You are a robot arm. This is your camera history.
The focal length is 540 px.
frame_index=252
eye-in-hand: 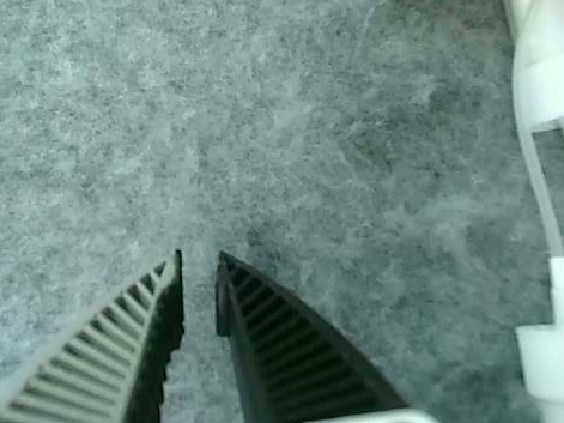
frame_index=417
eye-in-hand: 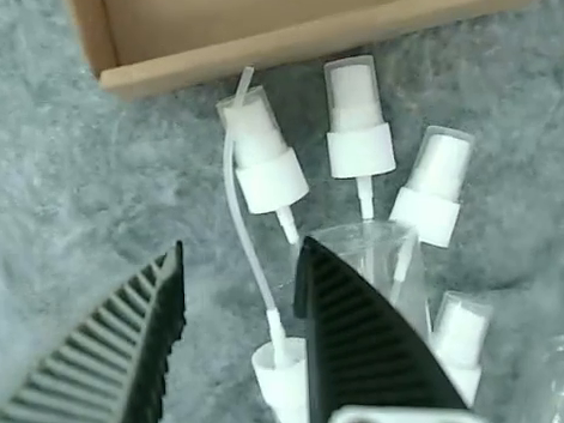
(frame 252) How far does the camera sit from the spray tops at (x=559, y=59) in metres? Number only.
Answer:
0.164
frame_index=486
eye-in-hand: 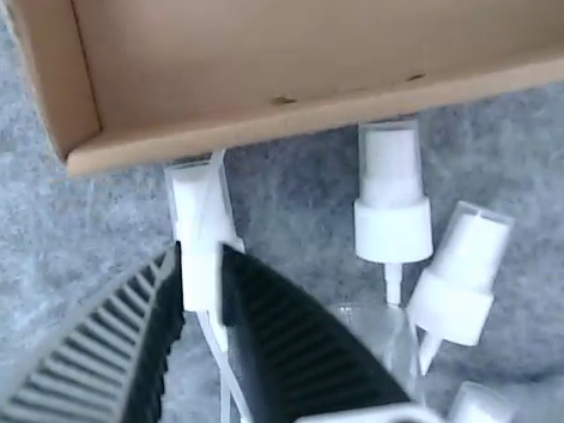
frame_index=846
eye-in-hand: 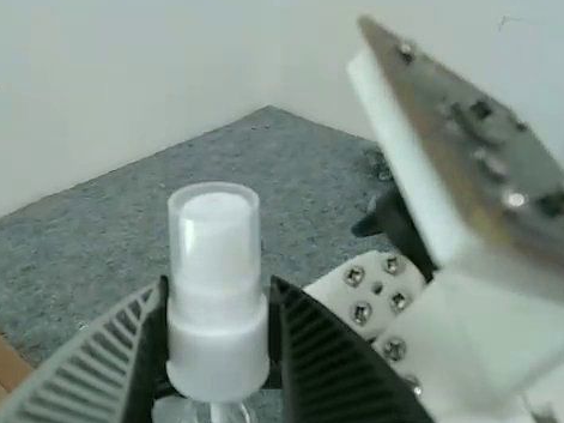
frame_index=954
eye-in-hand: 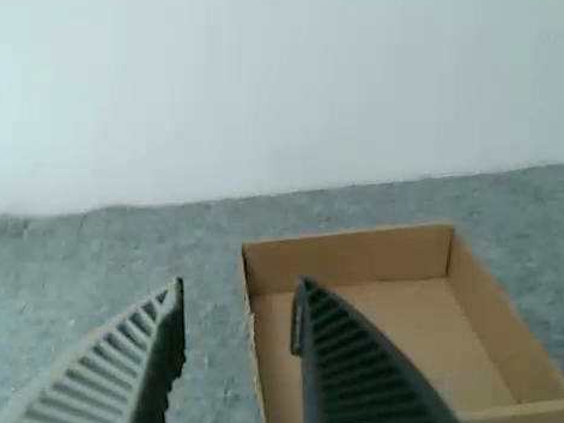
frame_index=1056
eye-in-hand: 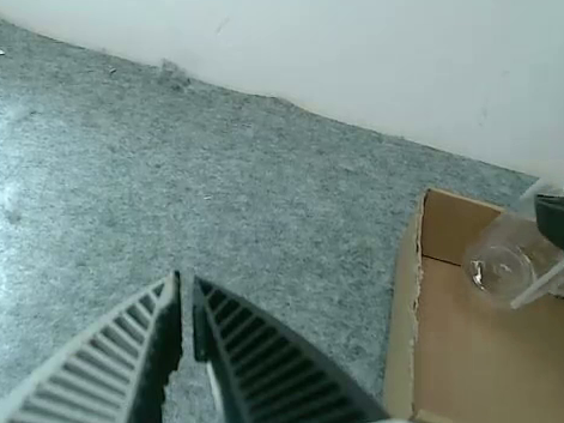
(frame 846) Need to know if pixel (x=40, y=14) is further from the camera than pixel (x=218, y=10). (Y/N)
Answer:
N.
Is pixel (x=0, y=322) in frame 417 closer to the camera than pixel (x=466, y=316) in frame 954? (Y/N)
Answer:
Y.
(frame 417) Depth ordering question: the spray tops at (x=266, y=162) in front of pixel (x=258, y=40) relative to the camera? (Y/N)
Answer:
N.
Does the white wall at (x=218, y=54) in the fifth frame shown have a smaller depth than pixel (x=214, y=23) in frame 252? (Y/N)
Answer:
N.
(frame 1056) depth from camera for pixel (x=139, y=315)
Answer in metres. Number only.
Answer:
0.110
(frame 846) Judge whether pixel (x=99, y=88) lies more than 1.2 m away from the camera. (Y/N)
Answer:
N.
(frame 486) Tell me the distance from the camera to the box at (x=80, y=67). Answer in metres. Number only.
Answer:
0.146
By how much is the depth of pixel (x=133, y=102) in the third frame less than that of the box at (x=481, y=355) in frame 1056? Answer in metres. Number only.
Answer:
0.191
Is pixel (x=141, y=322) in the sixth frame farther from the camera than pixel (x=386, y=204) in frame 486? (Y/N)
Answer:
N.
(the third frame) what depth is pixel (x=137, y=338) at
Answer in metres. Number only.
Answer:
0.099
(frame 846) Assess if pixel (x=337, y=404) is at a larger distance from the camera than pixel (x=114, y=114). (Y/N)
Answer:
N.
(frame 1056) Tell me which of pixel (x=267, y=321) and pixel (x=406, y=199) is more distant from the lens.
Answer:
pixel (x=406, y=199)
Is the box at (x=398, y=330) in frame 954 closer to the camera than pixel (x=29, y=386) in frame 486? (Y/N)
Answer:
N.
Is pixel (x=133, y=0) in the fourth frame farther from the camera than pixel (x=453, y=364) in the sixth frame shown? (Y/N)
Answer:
Y.
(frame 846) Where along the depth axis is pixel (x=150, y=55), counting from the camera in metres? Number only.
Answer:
0.607
